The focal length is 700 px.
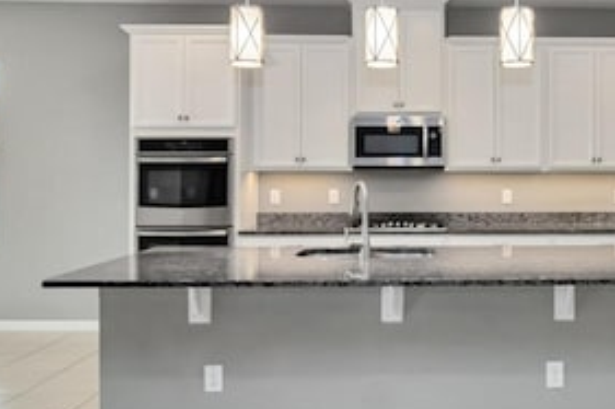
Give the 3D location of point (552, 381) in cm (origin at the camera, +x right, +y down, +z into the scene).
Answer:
(114, 83, 309)

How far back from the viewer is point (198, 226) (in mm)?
5457

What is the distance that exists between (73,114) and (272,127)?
1.80 meters

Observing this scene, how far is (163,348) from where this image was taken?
3.35 meters

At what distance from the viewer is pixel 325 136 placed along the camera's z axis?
553 centimetres

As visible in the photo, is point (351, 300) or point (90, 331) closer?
point (351, 300)

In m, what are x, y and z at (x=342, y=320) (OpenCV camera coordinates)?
(0.18, 0.53, 3.23)

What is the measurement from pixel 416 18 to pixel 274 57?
1153 millimetres

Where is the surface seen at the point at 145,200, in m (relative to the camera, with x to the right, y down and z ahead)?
(-1.17, -0.03, 5.53)

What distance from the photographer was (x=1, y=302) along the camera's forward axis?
6.34 metres

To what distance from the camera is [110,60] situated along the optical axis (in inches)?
244

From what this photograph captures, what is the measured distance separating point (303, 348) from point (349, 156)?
2.49 m

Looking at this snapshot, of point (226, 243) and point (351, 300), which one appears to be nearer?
point (351, 300)

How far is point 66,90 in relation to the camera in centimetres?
627

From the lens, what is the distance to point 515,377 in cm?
311

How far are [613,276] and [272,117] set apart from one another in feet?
11.2

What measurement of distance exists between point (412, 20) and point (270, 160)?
5.12 ft

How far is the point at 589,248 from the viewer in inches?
147

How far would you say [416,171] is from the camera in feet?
18.9

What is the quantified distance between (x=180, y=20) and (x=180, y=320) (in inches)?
136
